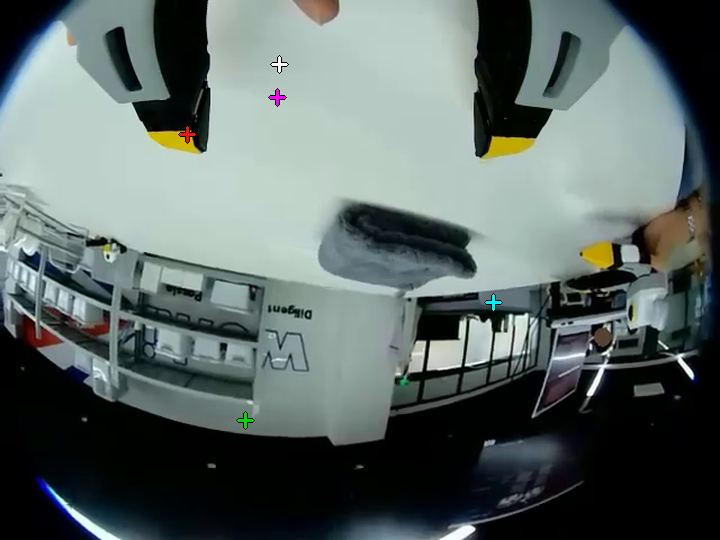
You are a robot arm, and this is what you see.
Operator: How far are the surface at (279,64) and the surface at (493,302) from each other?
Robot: Around 2.58 metres.
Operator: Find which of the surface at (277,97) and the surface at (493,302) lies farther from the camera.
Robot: The surface at (493,302).
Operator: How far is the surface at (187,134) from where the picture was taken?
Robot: Around 0.07 metres.
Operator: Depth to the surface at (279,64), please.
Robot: Around 0.09 metres.
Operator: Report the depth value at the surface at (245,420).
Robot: Around 2.21 metres.
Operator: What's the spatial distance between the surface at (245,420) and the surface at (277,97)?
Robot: Around 3.15 metres.
